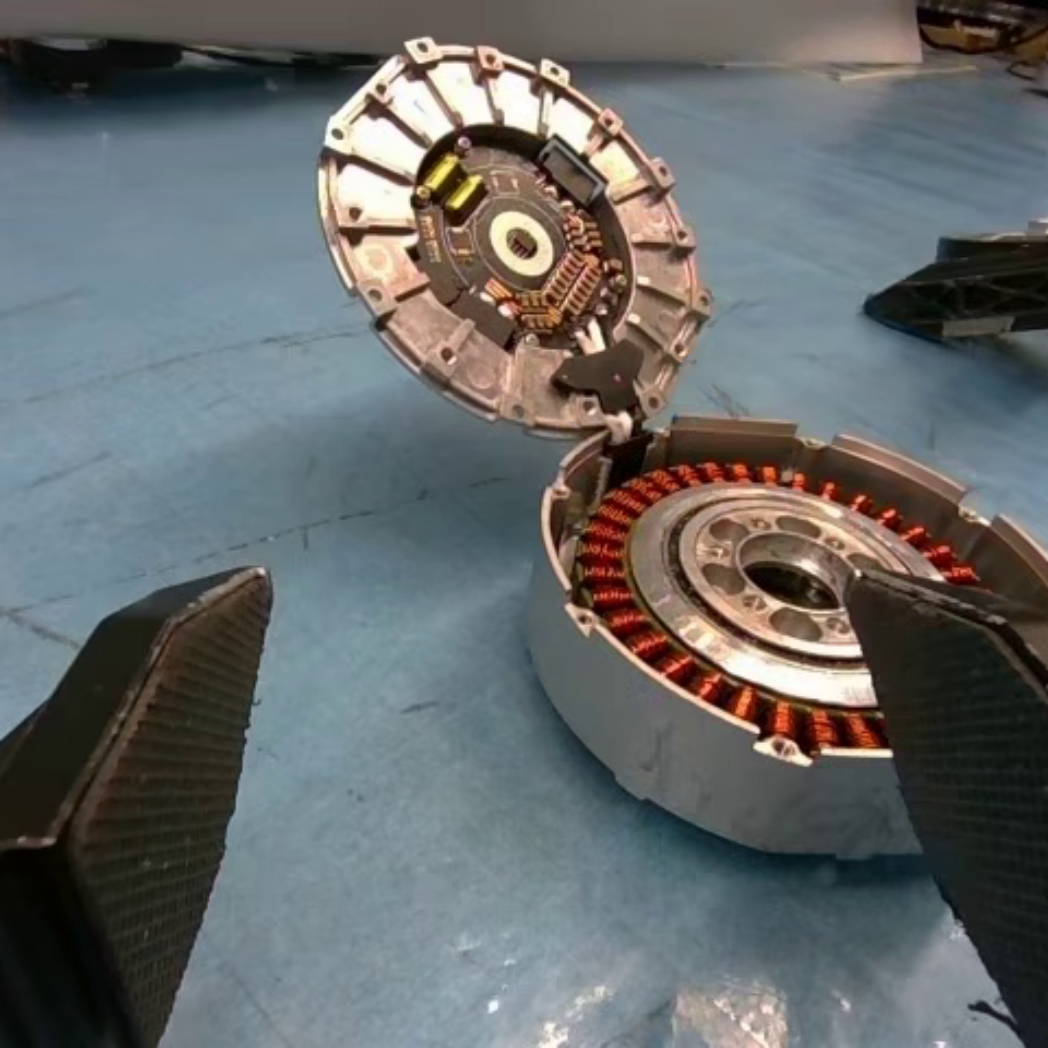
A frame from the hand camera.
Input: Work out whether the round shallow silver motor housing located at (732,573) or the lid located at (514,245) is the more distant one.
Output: The lid.
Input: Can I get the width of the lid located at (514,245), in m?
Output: 0.088 meters.
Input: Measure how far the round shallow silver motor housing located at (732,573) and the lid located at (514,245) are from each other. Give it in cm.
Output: 8.3 centimeters.
